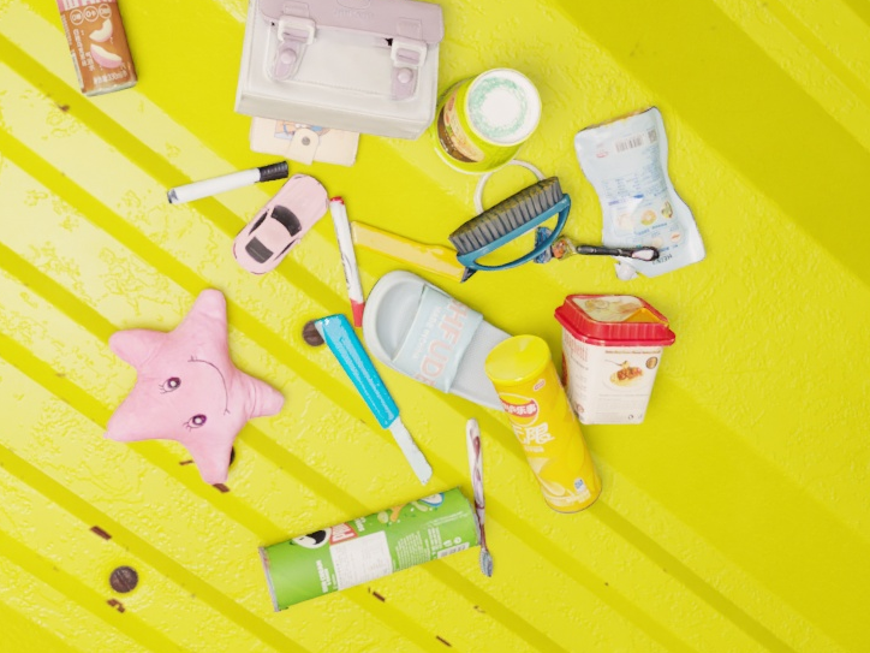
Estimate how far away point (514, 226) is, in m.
1.175
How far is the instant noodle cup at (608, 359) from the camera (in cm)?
123.5
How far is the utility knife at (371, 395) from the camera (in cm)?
121.9
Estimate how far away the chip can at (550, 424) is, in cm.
120.3
